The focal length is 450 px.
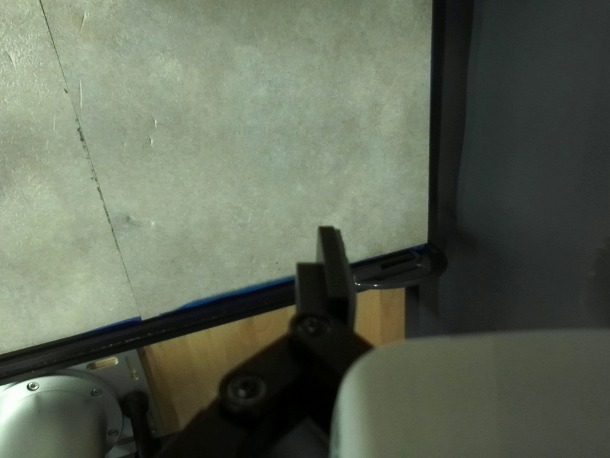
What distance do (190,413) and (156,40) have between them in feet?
1.247

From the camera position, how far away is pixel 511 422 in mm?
68

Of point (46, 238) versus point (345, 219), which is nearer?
point (46, 238)

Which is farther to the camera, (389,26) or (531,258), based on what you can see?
(531,258)

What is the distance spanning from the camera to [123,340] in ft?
1.355

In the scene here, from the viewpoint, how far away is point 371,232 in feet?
1.543

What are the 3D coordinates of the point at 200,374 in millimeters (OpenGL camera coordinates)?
(-112, -154, -474)

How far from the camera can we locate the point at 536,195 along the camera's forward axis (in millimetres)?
429

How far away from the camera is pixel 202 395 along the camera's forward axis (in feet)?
1.599

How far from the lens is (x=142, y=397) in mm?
449

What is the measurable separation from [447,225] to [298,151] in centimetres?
23.7

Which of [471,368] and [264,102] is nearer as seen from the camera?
[471,368]

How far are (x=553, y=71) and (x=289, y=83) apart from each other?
0.218 m

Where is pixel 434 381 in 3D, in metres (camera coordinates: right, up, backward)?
(0.021, -0.025, -0.075)

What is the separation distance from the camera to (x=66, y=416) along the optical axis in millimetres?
380

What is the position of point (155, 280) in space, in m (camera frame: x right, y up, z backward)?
(-0.139, -0.048, -0.412)

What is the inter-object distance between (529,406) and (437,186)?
41.9 centimetres

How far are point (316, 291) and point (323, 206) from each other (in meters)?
0.317

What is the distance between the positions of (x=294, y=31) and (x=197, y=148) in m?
0.123

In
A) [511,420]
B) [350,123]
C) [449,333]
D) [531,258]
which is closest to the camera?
[511,420]

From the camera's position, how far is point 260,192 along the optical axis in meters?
0.412

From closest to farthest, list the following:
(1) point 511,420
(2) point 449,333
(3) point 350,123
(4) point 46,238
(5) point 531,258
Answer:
(1) point 511,420, (4) point 46,238, (3) point 350,123, (5) point 531,258, (2) point 449,333

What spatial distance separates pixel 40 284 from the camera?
1.240 feet
